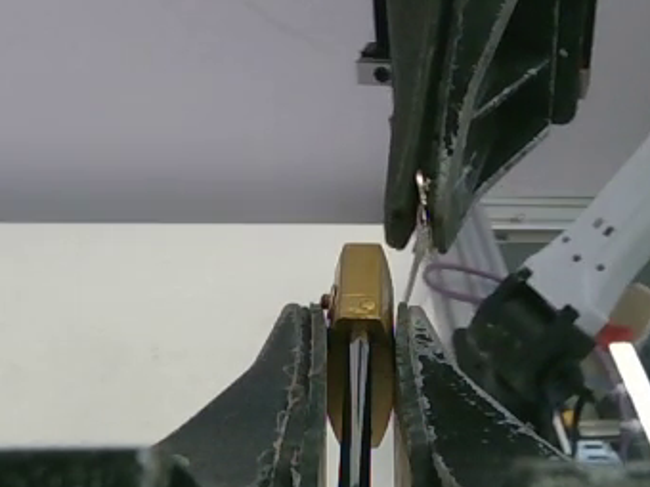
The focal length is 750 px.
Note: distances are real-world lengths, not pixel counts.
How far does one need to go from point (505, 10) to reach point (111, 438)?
51.1 cm

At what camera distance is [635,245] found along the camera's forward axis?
1.695 ft

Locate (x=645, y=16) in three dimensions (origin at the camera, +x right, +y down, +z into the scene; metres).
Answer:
(0.325, -0.231, 0.738)

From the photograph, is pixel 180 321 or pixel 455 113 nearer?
pixel 455 113

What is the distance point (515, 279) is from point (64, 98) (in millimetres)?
478

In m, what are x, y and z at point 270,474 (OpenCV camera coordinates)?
(-0.005, 0.022, 0.073)

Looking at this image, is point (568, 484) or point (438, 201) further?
point (438, 201)

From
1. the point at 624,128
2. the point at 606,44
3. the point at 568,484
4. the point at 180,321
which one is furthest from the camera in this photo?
the point at 624,128

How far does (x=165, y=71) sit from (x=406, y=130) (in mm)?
591

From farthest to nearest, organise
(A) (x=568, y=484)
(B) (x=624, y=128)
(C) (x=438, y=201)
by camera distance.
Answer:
(B) (x=624, y=128)
(C) (x=438, y=201)
(A) (x=568, y=484)

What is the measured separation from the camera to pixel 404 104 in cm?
19.5

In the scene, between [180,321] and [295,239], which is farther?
[295,239]

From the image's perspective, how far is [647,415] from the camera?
649 mm

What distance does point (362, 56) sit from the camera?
266 mm

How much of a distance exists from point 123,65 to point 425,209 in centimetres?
60.9

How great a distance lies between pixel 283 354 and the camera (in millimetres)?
115

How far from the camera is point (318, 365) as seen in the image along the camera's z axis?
0.389 feet

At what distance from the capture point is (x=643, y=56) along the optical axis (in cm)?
76.8

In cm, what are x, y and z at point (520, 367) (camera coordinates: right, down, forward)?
(14.1, 8.9, 53.4)

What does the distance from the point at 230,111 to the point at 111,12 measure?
148 mm

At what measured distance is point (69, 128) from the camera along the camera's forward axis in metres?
0.776

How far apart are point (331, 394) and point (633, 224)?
448 millimetres

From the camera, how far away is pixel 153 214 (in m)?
0.856
